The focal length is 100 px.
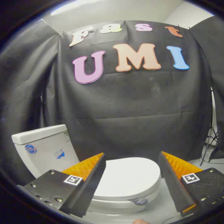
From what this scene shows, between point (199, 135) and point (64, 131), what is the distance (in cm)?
99.3

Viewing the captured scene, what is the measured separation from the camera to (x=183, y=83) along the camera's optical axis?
1.976 ft

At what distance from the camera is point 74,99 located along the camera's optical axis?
32.07 inches

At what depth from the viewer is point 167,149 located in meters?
0.632

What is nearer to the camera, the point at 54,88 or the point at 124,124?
the point at 124,124

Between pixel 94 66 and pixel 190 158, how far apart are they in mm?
1251

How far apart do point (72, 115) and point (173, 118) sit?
79.0 centimetres

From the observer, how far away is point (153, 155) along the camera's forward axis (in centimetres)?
65.6

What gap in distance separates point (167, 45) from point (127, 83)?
58.0cm

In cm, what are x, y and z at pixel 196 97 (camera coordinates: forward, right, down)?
(57.6, 63.2, -14.2)

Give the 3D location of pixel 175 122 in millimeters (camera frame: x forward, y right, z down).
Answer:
(617, 443, 83)

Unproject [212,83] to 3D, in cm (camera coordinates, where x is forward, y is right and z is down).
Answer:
(56.5, 91.4, -34.0)

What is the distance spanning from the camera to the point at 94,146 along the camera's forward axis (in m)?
0.774

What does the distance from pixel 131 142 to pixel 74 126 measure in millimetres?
478

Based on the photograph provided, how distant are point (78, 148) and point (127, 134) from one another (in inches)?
18.12

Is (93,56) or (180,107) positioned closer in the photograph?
(180,107)

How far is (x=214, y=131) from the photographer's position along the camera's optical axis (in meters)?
0.631

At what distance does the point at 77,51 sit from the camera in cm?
82.3

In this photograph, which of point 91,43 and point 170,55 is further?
point 91,43

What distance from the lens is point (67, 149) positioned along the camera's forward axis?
49.8 cm

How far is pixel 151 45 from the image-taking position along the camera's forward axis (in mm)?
654
